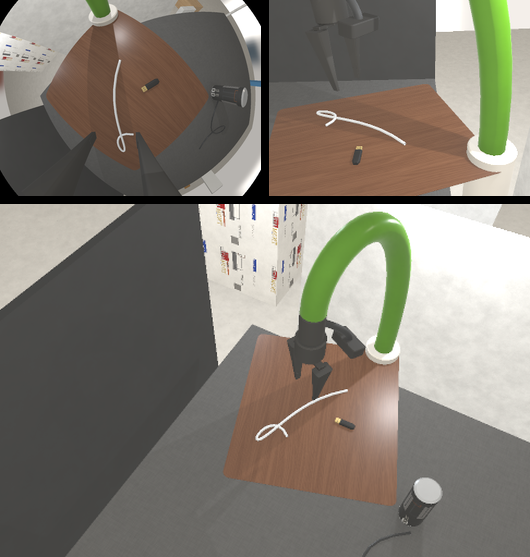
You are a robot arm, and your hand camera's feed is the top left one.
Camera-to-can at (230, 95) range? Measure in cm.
14.8 cm

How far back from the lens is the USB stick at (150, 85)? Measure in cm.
22.4 cm

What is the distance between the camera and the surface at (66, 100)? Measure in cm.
23.8 cm

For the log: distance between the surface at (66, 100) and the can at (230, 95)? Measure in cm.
47.9 cm

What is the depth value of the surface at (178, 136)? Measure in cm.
25.6 cm

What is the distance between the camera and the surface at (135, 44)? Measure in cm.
21.7 cm

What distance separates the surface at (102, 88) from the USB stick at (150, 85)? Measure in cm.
12.3 cm

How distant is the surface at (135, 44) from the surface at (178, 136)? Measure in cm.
30.1 cm

